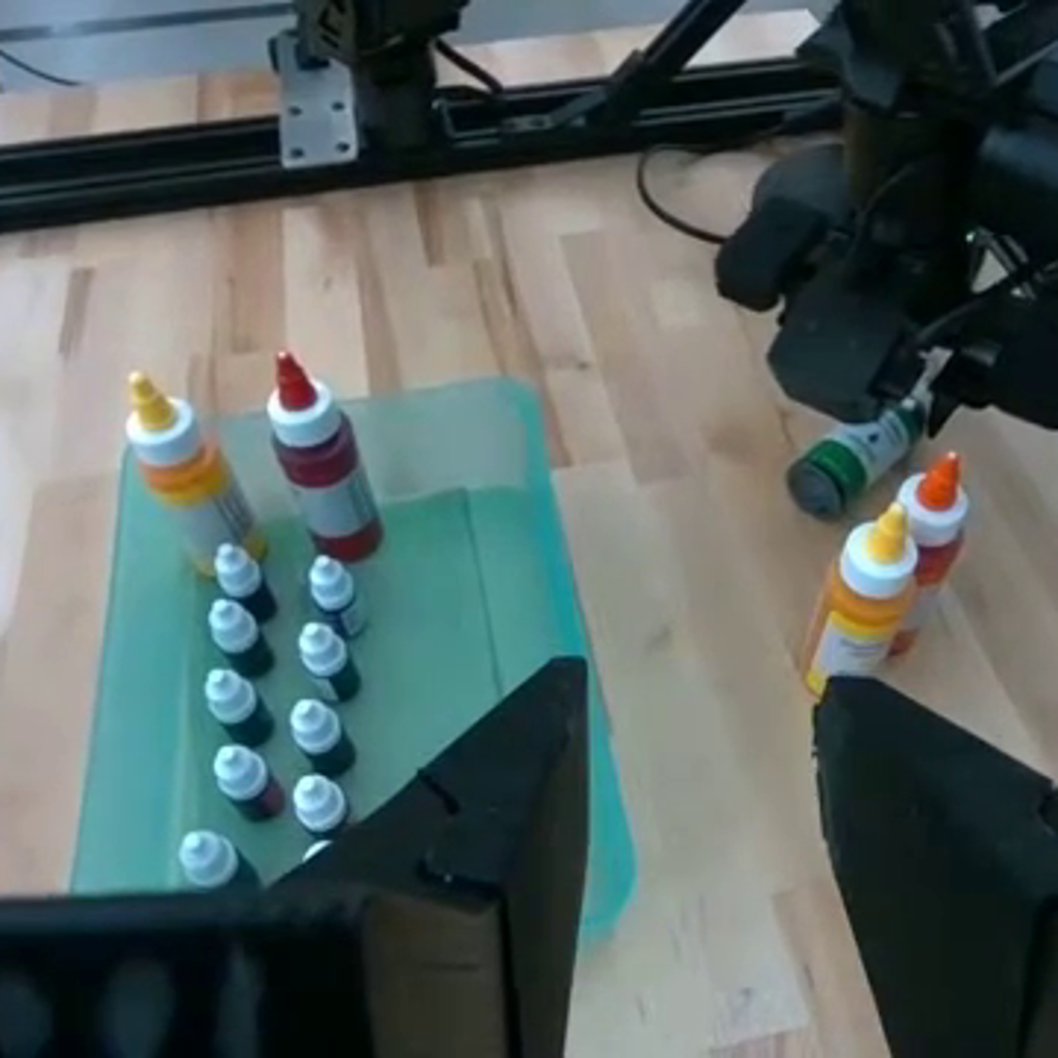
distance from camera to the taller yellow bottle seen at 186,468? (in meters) About 0.402 meters
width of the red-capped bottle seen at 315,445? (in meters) About 0.033 meters
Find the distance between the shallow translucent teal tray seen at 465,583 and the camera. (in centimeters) About 46.2 centimeters
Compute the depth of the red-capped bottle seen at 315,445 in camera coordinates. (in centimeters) About 40.6 centimeters
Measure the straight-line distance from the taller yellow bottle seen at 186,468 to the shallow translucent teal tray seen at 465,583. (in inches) About 5.3 inches
